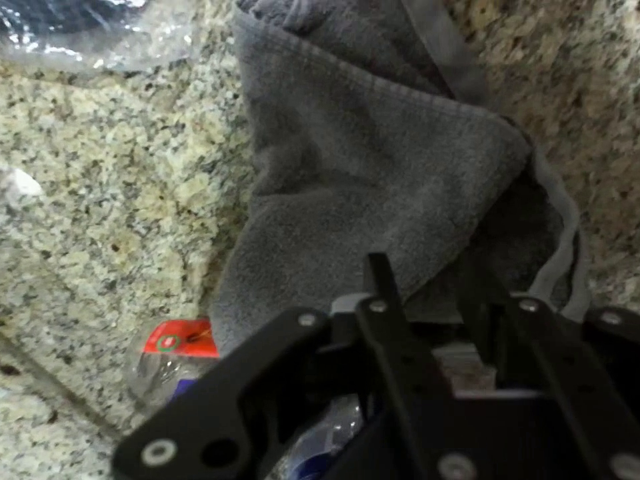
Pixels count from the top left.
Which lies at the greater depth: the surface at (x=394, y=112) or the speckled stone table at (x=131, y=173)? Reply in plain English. That's the speckled stone table at (x=131, y=173).
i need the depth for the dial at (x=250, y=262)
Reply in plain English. I can't see the dial here.
